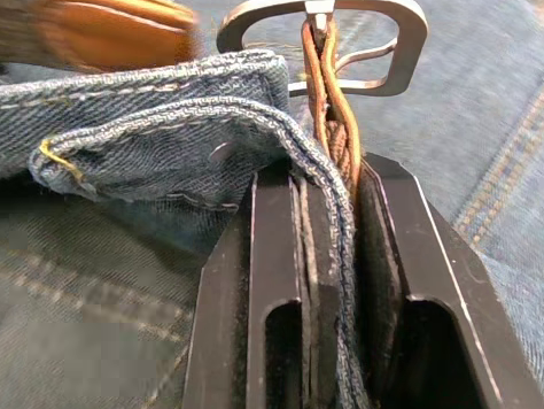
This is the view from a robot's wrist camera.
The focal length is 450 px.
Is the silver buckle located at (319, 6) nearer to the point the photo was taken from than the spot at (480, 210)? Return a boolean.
True
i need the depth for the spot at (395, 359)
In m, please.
0.062 metres
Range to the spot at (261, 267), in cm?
6.1 centimetres
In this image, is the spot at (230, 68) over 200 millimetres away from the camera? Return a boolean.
False
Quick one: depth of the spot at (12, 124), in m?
0.082 metres
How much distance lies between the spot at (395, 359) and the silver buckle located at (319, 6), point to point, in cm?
6.9 centimetres
